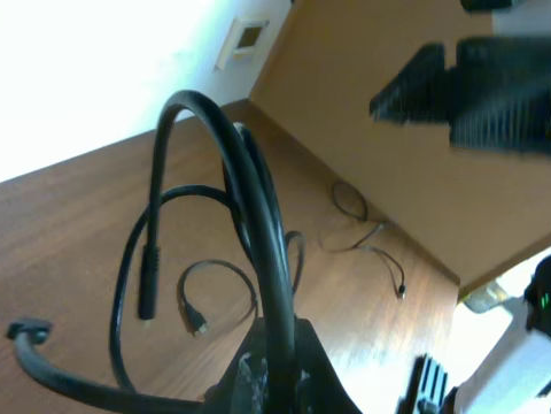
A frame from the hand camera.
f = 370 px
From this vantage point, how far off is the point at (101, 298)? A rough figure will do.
Estimated at 0.54 m.
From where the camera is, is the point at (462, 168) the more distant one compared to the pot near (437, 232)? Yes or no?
This photo doesn't show any pot.
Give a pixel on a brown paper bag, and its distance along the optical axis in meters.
There isn't a brown paper bag in this view.
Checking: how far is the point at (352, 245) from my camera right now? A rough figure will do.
Roughly 0.89 m.
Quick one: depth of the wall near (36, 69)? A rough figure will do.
Depth: 0.50 m.
